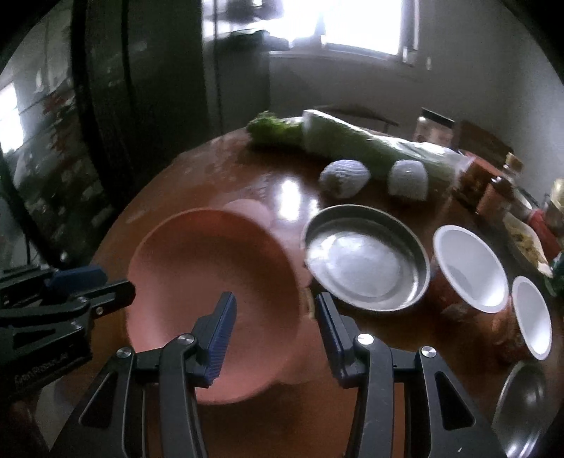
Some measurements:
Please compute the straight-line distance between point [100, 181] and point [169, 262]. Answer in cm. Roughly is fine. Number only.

175

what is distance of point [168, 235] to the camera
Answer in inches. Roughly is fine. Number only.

7

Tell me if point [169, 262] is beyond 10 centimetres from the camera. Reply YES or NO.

YES

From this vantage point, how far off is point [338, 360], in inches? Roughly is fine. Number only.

3

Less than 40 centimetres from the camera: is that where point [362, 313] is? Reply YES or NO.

YES

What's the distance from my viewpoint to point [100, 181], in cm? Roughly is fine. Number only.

124

